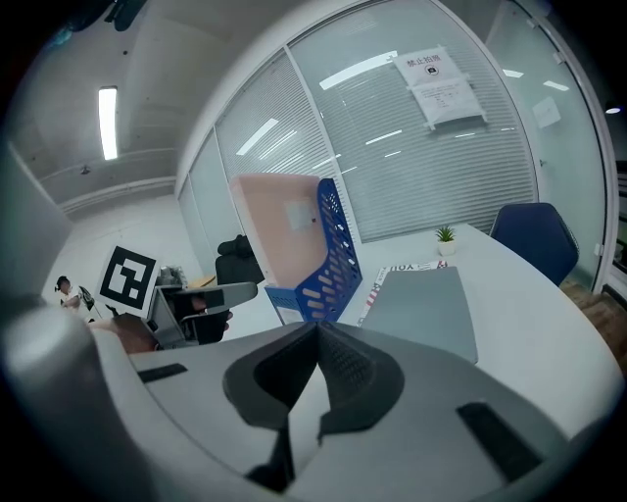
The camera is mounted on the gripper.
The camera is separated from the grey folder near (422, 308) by 7.2 inches.
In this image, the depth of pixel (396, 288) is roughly 10.0 inches.
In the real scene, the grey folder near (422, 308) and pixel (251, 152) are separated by 55.7 inches, point to point.
